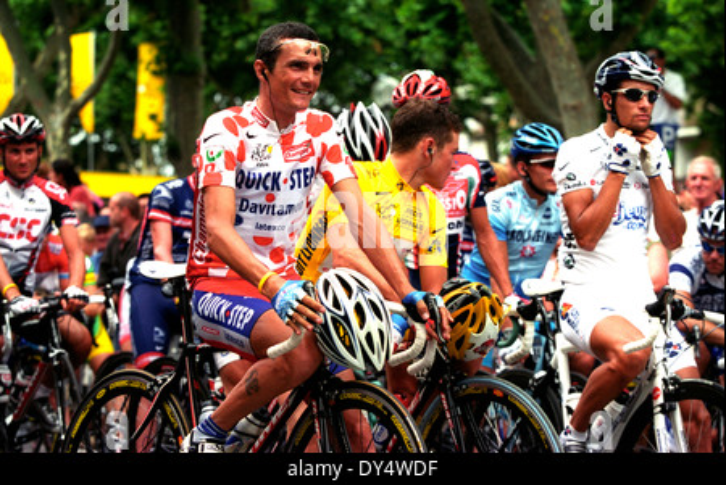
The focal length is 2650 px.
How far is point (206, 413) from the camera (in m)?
13.098
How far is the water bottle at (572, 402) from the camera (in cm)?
1359.4
